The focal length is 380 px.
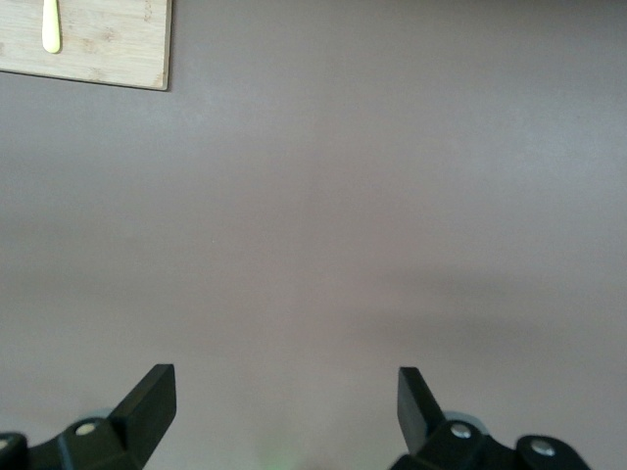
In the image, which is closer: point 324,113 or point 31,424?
point 324,113

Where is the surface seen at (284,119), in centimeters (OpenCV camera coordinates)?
(-4.7, -17.5, 56.8)

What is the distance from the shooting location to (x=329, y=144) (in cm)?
57.3

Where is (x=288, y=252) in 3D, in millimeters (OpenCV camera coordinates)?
(-44, 25, 605)

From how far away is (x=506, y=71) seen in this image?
1.796ft

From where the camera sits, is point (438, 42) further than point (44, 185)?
No

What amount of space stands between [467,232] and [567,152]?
0.618ft

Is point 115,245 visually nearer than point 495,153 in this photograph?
No

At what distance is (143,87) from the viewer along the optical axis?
0.56 metres

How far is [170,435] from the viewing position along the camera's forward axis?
671 millimetres

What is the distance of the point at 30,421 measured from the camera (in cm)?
67.0

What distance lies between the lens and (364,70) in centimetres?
55.2

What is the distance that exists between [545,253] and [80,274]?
0.75 m

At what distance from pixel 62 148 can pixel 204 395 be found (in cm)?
46.3

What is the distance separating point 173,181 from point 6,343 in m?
0.41

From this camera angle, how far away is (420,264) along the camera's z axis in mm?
604

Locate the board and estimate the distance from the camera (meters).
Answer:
[89,40], 0.541 meters

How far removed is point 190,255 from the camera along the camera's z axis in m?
0.61
